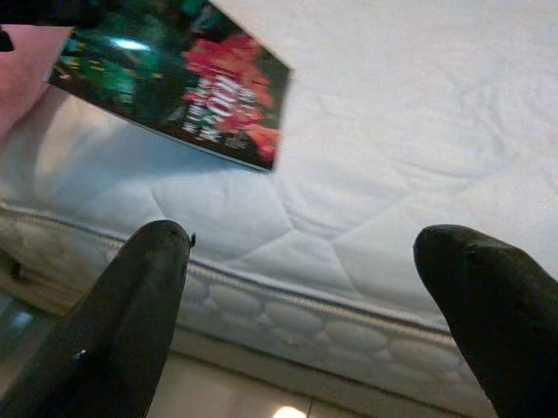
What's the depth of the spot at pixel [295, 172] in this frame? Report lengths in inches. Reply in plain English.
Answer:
The spot at pixel [295, 172] appears at a camera distance of 13.3 in.
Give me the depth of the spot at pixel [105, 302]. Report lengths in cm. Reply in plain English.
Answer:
The z-distance from the camera to the spot at pixel [105, 302] is 6.4 cm.
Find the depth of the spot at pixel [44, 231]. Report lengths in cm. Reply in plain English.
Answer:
From the viewpoint of this photo, the spot at pixel [44, 231] is 43.1 cm away.
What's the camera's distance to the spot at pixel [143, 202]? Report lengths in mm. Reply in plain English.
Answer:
Seen from the camera, the spot at pixel [143, 202] lies at a depth of 359 mm.
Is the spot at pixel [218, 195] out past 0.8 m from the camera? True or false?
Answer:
False.
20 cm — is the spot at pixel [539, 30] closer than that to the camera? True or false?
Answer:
False.
